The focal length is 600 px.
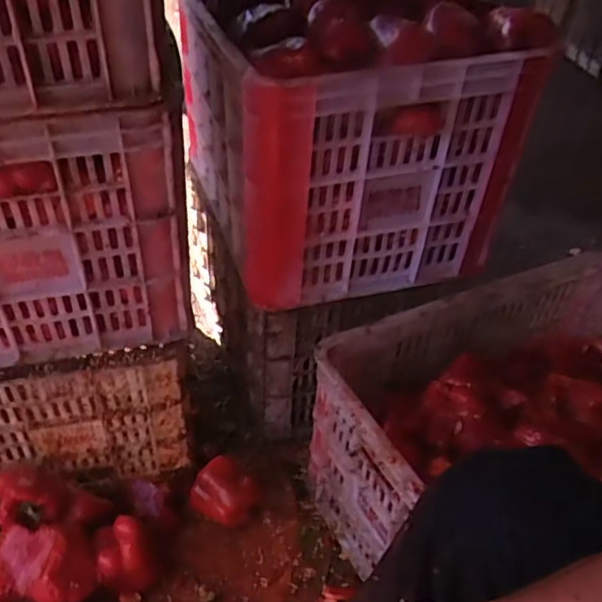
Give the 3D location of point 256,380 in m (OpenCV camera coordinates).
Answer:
(-0.073, 0.128, 0.940)

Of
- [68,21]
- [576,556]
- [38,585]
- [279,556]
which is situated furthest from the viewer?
[279,556]

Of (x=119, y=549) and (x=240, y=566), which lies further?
(x=240, y=566)

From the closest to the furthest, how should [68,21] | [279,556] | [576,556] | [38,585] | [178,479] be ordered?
[576,556], [68,21], [38,585], [279,556], [178,479]

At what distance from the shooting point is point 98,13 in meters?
0.519

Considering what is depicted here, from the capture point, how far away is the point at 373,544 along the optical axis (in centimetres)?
77.3

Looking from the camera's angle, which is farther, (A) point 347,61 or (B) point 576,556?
(A) point 347,61

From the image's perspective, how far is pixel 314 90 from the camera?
0.672 meters

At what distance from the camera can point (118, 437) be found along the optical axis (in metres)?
0.836

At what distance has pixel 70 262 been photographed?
0.653 meters

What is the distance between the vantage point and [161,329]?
75.6cm

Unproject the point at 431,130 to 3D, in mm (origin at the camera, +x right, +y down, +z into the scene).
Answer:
(144, -187, 747)

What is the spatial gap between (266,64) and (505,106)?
0.281 metres

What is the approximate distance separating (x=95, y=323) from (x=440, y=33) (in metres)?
0.499

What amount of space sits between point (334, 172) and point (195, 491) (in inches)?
19.41

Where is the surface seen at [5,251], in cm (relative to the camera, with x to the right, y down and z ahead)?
(-31.4, -5.1, 62.1)

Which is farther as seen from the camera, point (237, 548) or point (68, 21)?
point (237, 548)

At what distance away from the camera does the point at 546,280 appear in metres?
0.944

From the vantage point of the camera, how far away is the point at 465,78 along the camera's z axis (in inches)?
28.23

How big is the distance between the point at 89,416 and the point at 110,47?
46.5 centimetres

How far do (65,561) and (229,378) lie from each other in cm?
47.1

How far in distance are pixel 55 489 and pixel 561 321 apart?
0.824 meters

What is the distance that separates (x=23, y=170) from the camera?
58.1cm
